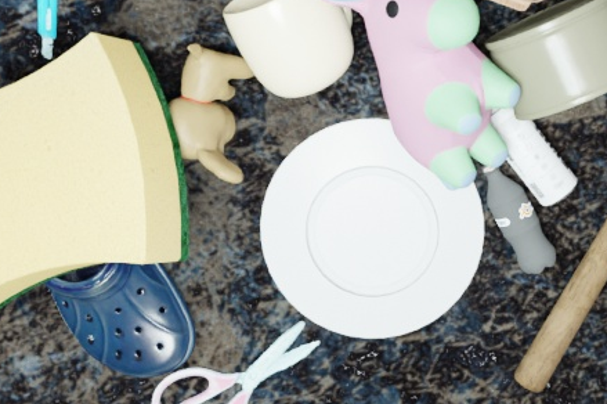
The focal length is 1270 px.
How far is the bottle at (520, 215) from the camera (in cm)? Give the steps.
Opposite edges: (490, 170), (541, 272)
Real size ≈ 10.5 cm
Size in the image = √((541 − 490)² + (272 − 170)²) = 114 px
Distance from the camera = focal length × real size / size in the image = 1270 × 10.5 / 114 = 117.0 cm
